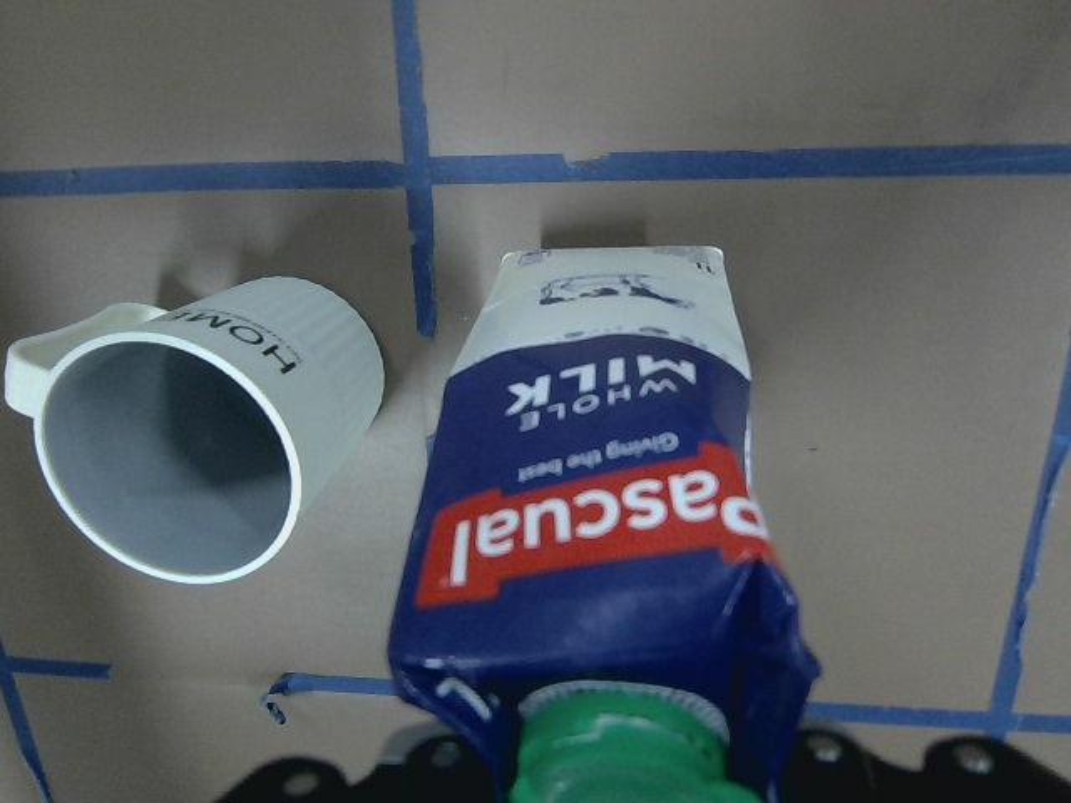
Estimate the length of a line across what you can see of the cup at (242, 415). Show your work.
Real span ≈ 12.0 cm
Edges: (51, 488), (382, 363)
Span in the image = sqrt((382 - 51)^2 + (488 - 363)^2) = 354 px
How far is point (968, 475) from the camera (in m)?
0.304
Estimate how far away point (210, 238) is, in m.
0.305
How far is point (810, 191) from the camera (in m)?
0.274
